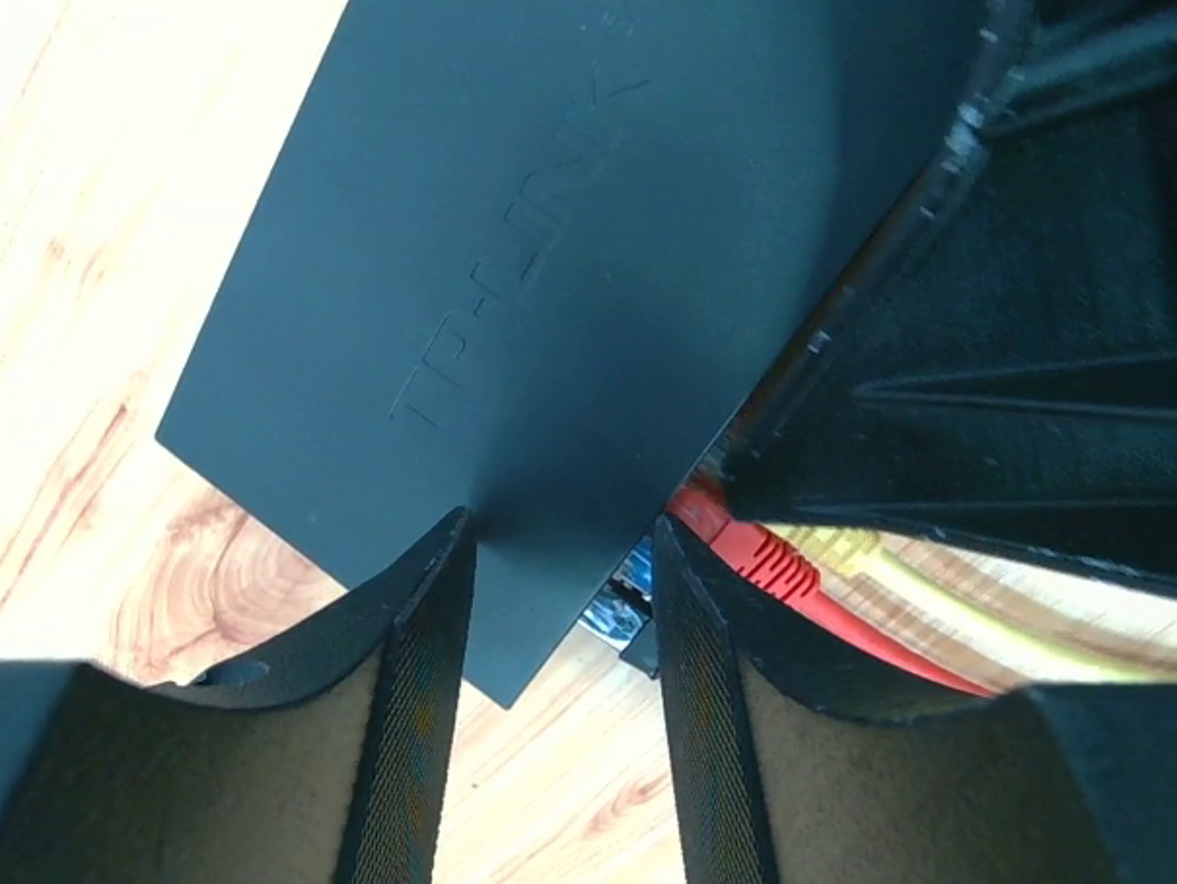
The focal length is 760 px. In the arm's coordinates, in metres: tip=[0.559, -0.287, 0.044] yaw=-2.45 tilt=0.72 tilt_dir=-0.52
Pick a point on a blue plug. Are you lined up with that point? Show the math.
Blue plug: pixel (633, 575)
Going straight down, the gripper lands at: (561, 526)
Offset right in the image ≈ 0.012 m
Offset up in the image ≈ -0.012 m
Image right, in the arm's axes = (cos(yaw), sin(yaw)) = (cos(-2.45), sin(-2.45)) = (-0.770, -0.638)
Image up, in the arm's axes = (-sin(yaw), cos(yaw)) = (0.638, -0.770)
Move = offset right × image right + offset up × image up = 0.012 × (-0.770, -0.638) + (-0.012) × (0.638, -0.770) = (-0.017, 0.002) m
Goal = tip + move = (0.559, -0.287) + (-0.017, 0.002) = (0.542, -0.285) m
Length of the move = √((-0.017)² + 0.002²) = 0.017 m
Lined up (within 0.02 m)? 0.017 < 0.02, so yes
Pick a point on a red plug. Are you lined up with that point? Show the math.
Red plug: pixel (746, 542)
Going straight down, the gripper lands at: (561, 526)
Offset right in the image ≈ 0.035 m
Offset up in the image ≈ -0.002 m
Image right, in the arm's axes = (cos(yaw), sin(yaw)) = (cos(-2.45), sin(-2.45)) = (-0.770, -0.638)
Image up, in the arm's axes = (-sin(yaw), cos(yaw)) = (0.638, -0.770)
Move = offset right × image right + offset up × image up = 0.035 × (-0.770, -0.638) + (-0.002) × (0.638, -0.770) = (-0.028, -0.021) m
Goal = tip + move = (0.559, -0.287) + (-0.028, -0.021) = (0.531, -0.308) m
Length of the move = √((-0.028)² + (-0.021)²) = 0.035 m
Lined up (within 0.02 m)? 0.035 ≥ 0.02, so no
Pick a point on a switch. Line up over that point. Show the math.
Switch: pixel (516, 222)
Going straight down, the gripper lands at: (561, 526)
Offset right in the image ≈ -0.007 m
Offset up in the image ≈ 0.058 m
Image right, in the arm's axes = (cos(yaw), sin(yaw)) = (cos(-2.45), sin(-2.45)) = (-0.770, -0.638)
Image up, in the arm's axes = (-sin(yaw), cos(yaw)) = (0.638, -0.770)
Move = offset right × image right + offset up × image up = -0.007 × (-0.770, -0.638) + 0.058 × (0.638, -0.770) = (0.042, -0.040) m
Goal = tip + move = (0.559, -0.287) + (0.042, -0.040) = (0.601, -0.327) m
Length of the move = √(0.042² + (-0.040)²) = 0.058 m
Lined up before the move (within 0.02 m)? 0.058 ≥ 0.02, so no
